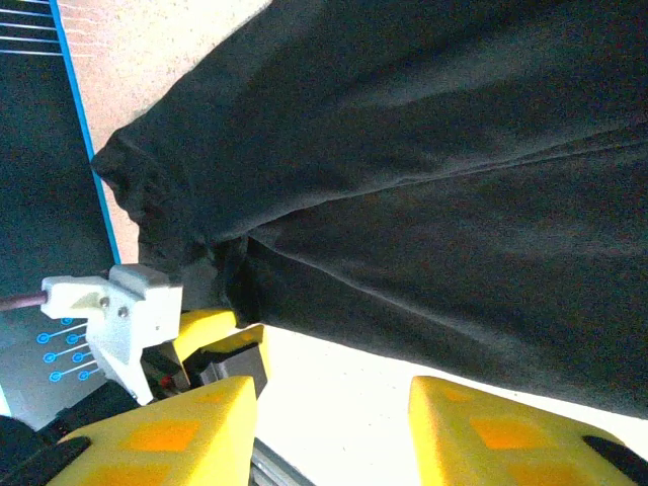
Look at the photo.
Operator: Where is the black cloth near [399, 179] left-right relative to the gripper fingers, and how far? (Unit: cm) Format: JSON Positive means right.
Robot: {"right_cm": 3.6}
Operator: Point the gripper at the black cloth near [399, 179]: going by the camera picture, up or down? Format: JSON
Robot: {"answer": "up"}
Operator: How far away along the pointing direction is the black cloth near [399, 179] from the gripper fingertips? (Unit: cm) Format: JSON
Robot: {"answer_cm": 13.3}
